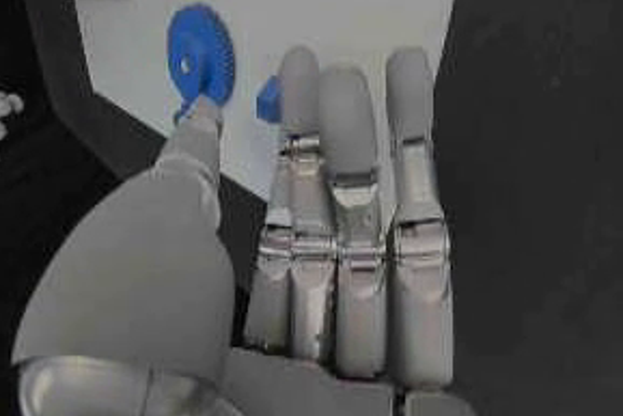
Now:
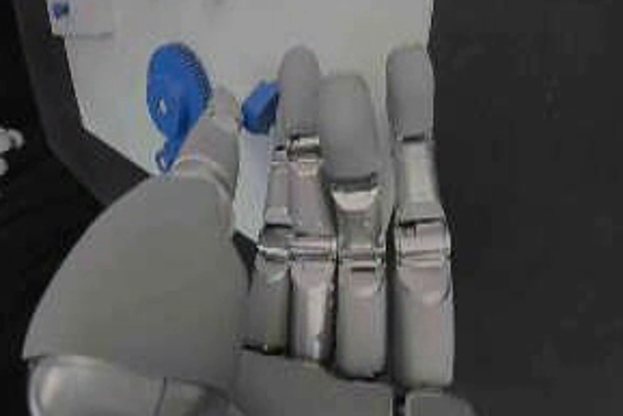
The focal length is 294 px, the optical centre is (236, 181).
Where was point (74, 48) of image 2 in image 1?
[86, 8]
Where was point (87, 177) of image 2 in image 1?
[93, 141]
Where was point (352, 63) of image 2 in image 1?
[377, 34]
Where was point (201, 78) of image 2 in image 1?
[225, 40]
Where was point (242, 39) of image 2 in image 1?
[269, 4]
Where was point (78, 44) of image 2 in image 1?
[92, 3]
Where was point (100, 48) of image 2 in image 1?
[116, 8]
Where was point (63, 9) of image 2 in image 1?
out of view
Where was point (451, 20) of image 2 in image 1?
[472, 3]
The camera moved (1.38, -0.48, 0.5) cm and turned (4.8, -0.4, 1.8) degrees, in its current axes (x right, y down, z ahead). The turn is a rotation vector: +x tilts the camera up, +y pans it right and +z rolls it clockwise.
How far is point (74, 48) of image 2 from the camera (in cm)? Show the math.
Match in image 1: (86, 8)
Lens distortion: too large to triangulate
Depth ≈ 29.0 cm
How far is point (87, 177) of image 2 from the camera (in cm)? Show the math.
Match in image 1: (93, 141)
Lens distortion: too large to triangulate
Depth ≈ 43.8 cm
